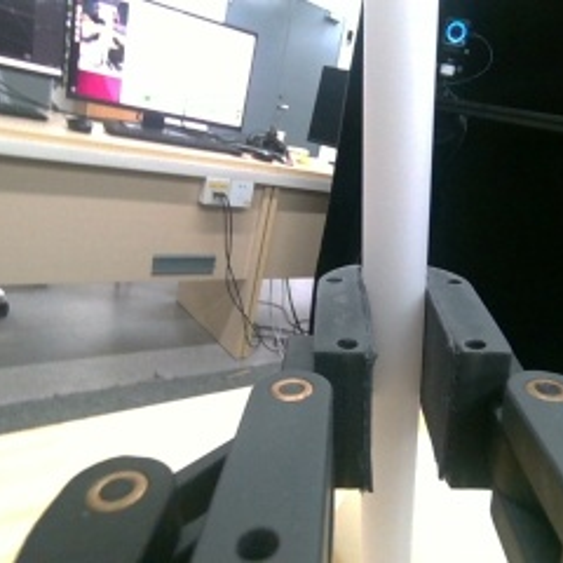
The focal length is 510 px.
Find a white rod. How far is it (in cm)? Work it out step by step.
Location: (402, 200)
Opposite edges: (365, 281), (426, 281)
Apparent size = 426 − 365 = 61 px
Actual size ≈ 1.2 cm
Depth = focal length × actual size / apparent size = 510 × 1.2 / 61 = 10.0 cm
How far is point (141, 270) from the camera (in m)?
1.592
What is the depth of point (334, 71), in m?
2.414
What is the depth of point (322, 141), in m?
2.505
